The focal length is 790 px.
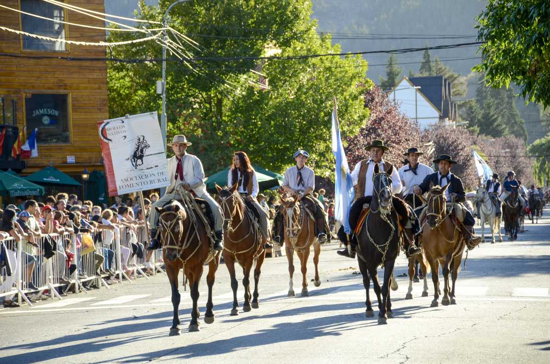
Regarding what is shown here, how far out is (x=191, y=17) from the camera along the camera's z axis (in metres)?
36.7

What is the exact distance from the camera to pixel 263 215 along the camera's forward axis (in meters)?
13.9

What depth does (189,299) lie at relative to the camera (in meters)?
15.1

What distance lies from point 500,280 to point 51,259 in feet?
31.1

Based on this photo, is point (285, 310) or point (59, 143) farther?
point (59, 143)

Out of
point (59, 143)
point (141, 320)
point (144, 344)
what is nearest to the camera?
point (144, 344)

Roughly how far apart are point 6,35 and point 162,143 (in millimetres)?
20260

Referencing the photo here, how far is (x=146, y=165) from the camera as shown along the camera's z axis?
15.5 metres

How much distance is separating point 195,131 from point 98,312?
22.8 meters

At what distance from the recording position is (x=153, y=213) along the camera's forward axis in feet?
37.5

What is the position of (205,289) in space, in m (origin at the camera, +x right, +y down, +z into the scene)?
(-1.47, 2.29, 16.80)

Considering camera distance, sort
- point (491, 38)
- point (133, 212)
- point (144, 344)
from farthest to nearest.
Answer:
point (133, 212), point (491, 38), point (144, 344)

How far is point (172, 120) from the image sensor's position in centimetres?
3600

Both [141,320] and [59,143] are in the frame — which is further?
[59,143]

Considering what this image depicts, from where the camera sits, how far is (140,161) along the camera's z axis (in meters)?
15.6

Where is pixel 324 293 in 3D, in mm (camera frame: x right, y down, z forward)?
(940, 2130, 15117)

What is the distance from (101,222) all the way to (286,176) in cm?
591

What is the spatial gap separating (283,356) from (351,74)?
30140mm

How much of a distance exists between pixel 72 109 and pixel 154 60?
7818 millimetres

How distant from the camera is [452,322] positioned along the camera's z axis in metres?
11.1

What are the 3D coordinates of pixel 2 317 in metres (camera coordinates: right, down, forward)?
(-4.75, 2.36, 13.83)

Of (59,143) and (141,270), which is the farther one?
(59,143)

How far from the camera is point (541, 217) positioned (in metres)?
61.8
